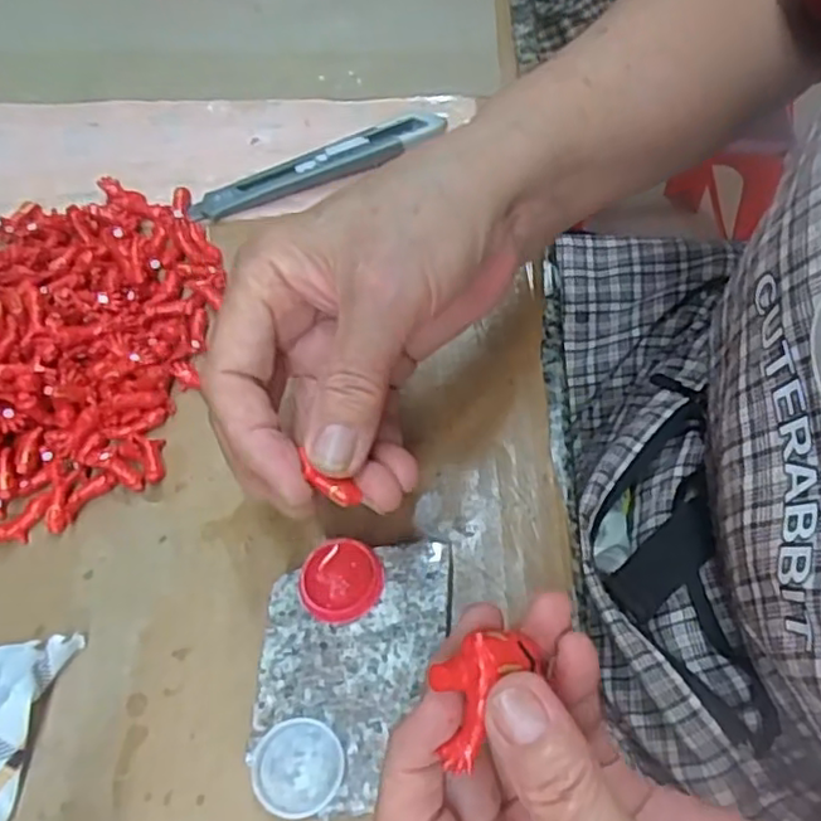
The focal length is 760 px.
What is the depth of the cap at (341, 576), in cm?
25.7
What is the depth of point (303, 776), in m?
0.229
